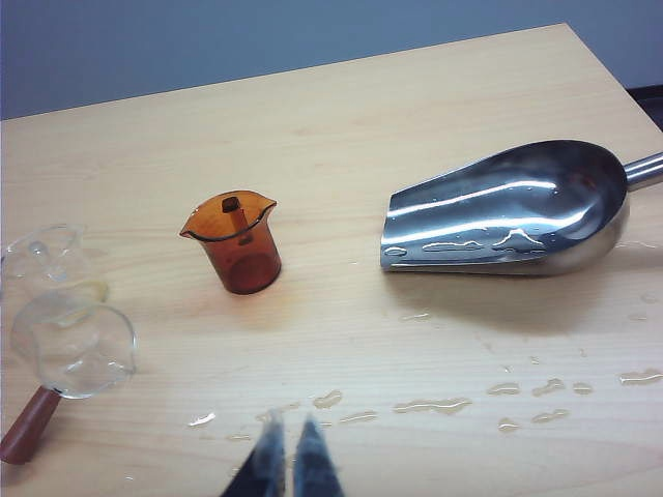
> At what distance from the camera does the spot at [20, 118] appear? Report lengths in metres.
about 0.762 m
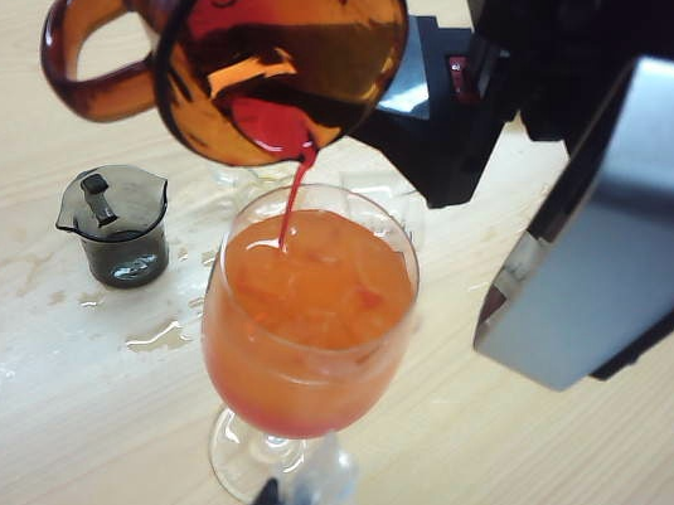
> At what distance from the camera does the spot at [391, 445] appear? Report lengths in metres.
about 0.354 m
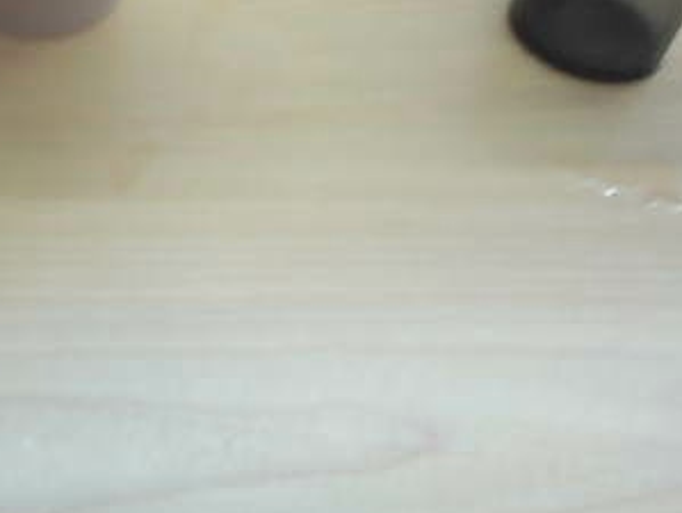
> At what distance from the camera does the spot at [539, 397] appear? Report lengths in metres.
about 0.238 m
